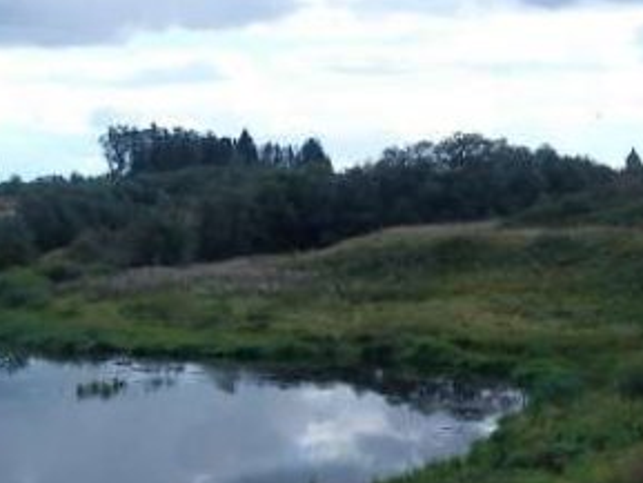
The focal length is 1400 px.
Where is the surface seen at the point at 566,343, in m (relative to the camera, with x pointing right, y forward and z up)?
(7.00, 40.97, -2.96)

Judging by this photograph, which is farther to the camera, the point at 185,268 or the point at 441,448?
the point at 185,268

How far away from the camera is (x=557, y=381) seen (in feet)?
114

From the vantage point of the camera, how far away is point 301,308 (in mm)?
52184

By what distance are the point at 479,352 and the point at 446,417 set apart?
27.5 feet

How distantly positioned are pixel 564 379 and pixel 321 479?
10663 mm

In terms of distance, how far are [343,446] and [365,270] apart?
31011 millimetres

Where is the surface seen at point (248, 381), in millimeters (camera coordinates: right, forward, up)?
(-2089, 39909, -3998)

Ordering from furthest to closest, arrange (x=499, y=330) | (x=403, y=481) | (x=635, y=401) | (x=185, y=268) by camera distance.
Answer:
1. (x=185, y=268)
2. (x=499, y=330)
3. (x=635, y=401)
4. (x=403, y=481)

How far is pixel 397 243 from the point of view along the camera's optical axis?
64.1 metres

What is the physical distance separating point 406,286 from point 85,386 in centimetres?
1954

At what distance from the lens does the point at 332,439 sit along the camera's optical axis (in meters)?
30.7

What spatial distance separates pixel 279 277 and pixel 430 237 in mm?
7327

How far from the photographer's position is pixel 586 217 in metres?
66.8

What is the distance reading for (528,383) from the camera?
37281mm

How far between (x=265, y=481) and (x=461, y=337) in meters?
18.4

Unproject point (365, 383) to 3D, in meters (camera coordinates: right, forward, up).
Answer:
(1.23, 39.21, -3.97)

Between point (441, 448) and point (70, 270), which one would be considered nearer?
point (441, 448)

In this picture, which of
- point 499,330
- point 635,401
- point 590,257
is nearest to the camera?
point 635,401

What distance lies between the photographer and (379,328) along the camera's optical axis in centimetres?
4604

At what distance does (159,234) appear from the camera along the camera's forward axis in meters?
75.9

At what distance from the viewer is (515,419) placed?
98.6 ft

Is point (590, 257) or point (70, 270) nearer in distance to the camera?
point (590, 257)
